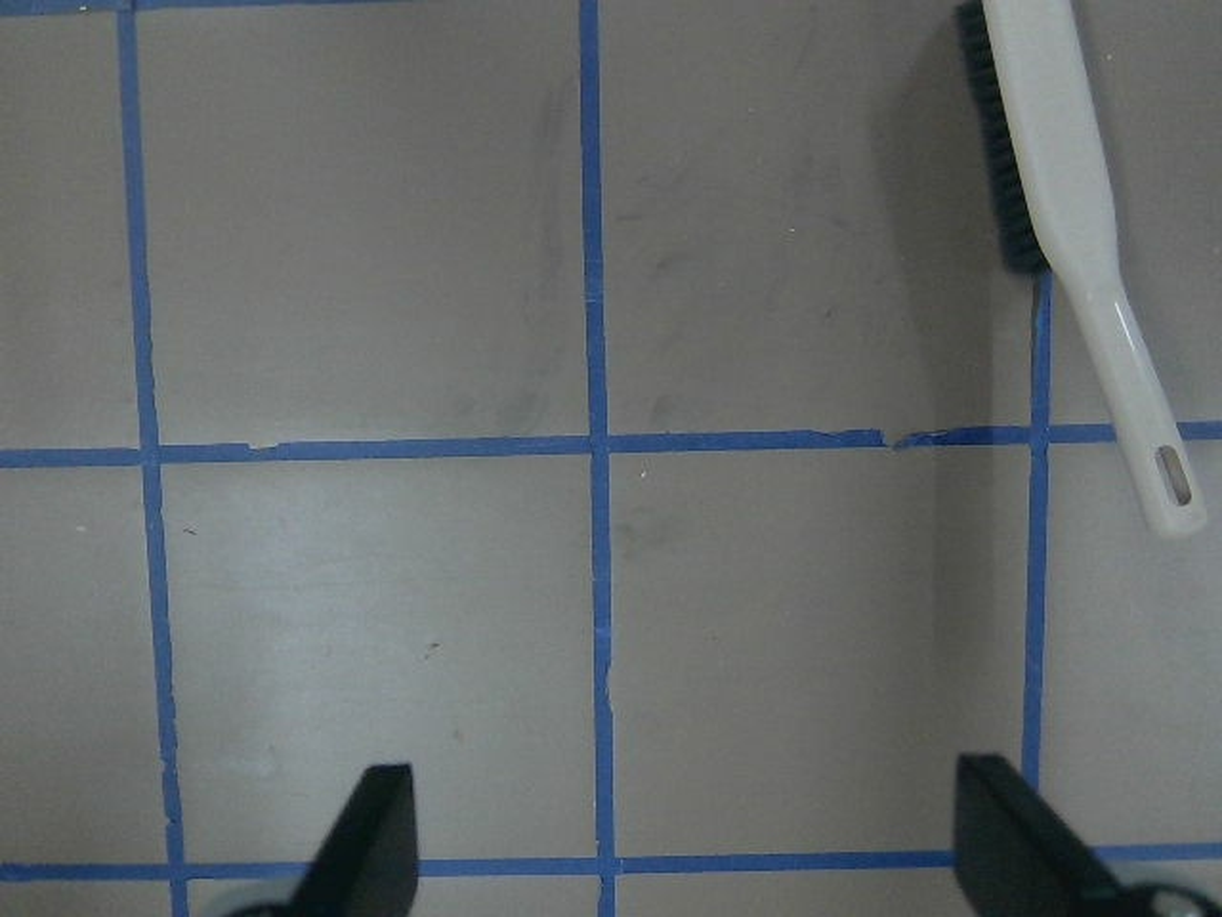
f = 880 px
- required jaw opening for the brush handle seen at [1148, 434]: 2.4 cm.
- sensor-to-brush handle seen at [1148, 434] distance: 39.7 cm.
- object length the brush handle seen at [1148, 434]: 12.1 cm.
